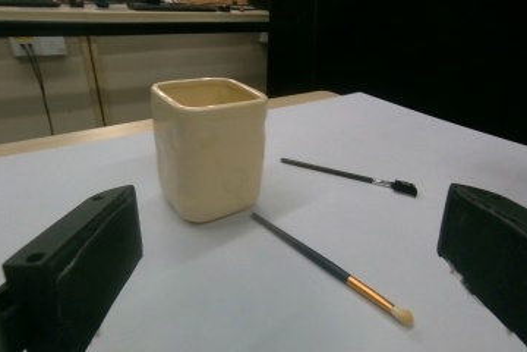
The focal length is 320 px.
A horizontal scan of the image sees the gold ferrule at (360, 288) before the cup. At which edge, right or left, does the scan finish?
[1] right
[2] left
2
With y pointing up, when moving the mouse from the gold ferrule to the cup, is the vertical offset positive or negative?
[1] positive
[2] negative
1
Which direction, left or right, is a sideways-moving arm going if it passes over the gold ferrule before the cup?
[1] left
[2] right
1
